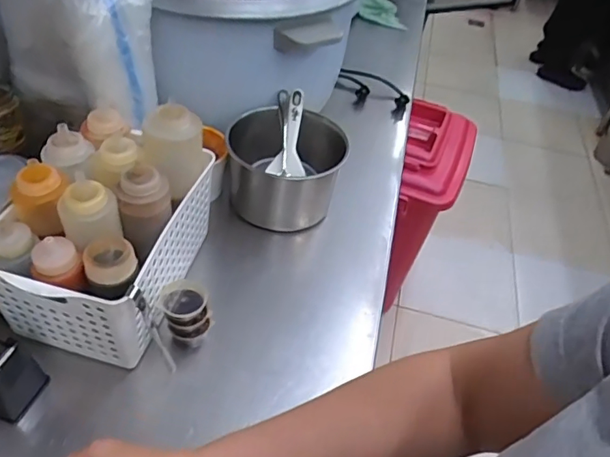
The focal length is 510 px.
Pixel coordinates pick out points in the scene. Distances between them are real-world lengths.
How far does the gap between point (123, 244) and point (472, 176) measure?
2.122 meters

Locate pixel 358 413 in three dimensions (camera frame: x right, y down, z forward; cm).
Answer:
(4.0, 13.9, 38.6)

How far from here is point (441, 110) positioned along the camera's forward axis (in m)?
1.627

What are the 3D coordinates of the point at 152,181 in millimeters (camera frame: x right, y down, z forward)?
(-157, -48, 513)

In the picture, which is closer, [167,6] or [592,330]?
[592,330]

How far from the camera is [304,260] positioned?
2.418ft

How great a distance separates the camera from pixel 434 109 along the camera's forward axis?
1.591 meters

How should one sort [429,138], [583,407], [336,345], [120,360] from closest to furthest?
1. [583,407]
2. [120,360]
3. [336,345]
4. [429,138]

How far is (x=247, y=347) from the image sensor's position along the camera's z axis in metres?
0.605

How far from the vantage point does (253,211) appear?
73.2 cm

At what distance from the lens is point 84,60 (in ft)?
1.882

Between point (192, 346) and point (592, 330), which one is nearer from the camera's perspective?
point (592, 330)

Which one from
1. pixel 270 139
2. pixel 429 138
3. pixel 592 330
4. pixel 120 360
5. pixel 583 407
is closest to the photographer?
pixel 583 407

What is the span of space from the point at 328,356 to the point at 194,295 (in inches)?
6.97

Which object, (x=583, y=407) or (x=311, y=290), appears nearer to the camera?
(x=583, y=407)

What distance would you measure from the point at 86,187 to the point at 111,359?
0.647 feet

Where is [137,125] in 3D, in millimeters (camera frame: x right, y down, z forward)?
(-213, -130, 633)

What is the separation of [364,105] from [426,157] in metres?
0.381

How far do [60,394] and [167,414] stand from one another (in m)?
0.130

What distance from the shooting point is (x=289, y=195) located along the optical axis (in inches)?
27.63

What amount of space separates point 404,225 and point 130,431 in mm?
968

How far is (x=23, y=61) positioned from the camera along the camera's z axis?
2.144 feet

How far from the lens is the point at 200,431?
0.558 meters
